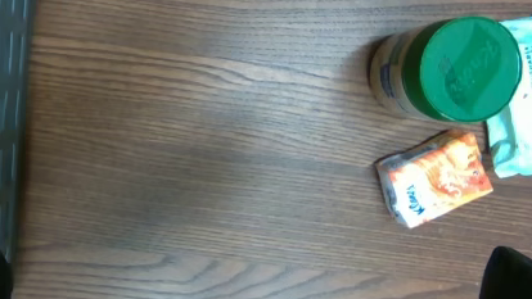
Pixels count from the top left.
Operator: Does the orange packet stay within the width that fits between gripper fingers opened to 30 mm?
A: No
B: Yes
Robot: A
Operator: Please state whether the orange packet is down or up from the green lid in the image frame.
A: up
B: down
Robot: B
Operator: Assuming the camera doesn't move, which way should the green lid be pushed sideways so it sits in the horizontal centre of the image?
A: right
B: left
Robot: B
